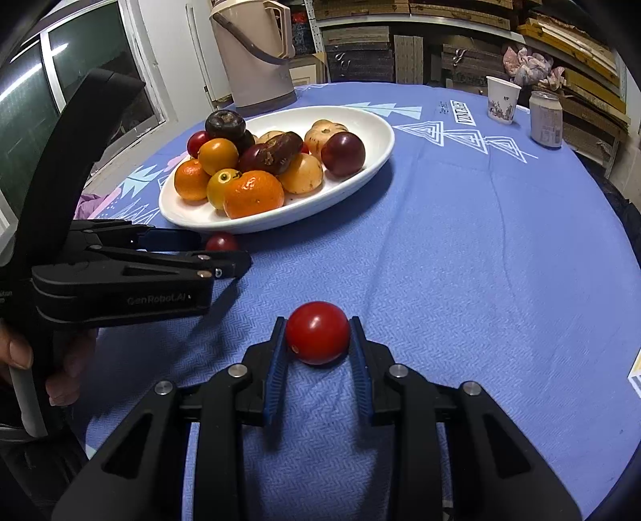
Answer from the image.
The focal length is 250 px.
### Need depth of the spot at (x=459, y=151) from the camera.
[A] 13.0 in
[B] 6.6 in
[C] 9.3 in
[C]

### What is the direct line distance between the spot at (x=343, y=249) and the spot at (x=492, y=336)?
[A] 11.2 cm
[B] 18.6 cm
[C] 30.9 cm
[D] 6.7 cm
[A]

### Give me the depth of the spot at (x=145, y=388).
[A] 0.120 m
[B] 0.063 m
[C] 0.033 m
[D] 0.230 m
[A]

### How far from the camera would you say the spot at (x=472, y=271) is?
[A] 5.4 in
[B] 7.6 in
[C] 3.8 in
[A]

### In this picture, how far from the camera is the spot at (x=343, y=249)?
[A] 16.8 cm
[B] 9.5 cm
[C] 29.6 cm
[A]

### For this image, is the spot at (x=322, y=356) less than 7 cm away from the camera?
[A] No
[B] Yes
[A]

